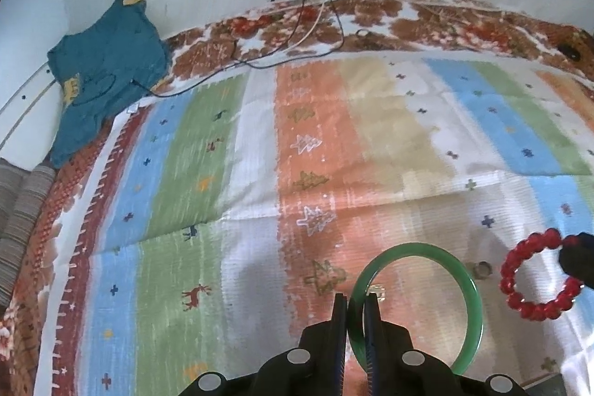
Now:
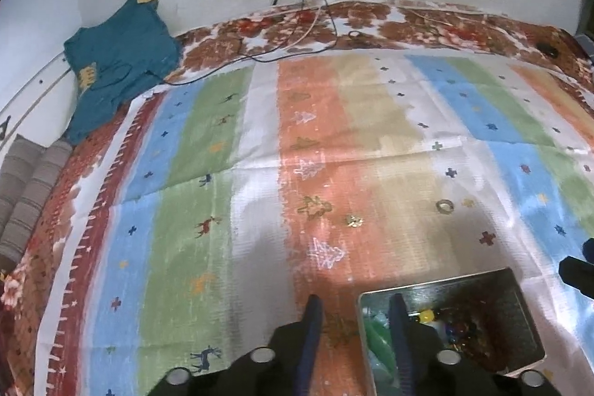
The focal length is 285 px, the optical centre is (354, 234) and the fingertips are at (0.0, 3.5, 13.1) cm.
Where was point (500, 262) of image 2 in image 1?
[542, 343]
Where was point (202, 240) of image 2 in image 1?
[191, 315]
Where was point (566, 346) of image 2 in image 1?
out of view
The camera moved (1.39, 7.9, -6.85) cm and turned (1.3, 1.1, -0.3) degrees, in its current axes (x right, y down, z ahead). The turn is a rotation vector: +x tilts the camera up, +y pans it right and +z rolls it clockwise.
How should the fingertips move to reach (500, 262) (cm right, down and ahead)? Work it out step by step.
Match in image 1: (542, 343)
Lens distortion: too large to triangulate
Estimated depth ≈ 29.0 cm
Right of the camera ≈ 16.4 cm
Down from the camera ≈ 3.1 cm
From the fingertips = (right, down, depth) − fingertips = (16.4, 3.1, 29.0) − (0.0, 3.5, 13.1) = (16.4, -0.4, 15.9) cm
Between the fingers? no
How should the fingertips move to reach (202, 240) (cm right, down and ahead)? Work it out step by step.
Match in image 1: (191, 315)
Lens distortion: too large to triangulate
Estimated depth ≈ 30.5 cm
Right of the camera ≈ -18.2 cm
Down from the camera ≈ 0.7 cm
From the fingertips = (right, down, depth) − fingertips = (-18.2, 0.7, 30.5) − (0.0, 3.5, 13.1) = (-18.2, -2.8, 17.4) cm
Between the fingers? no
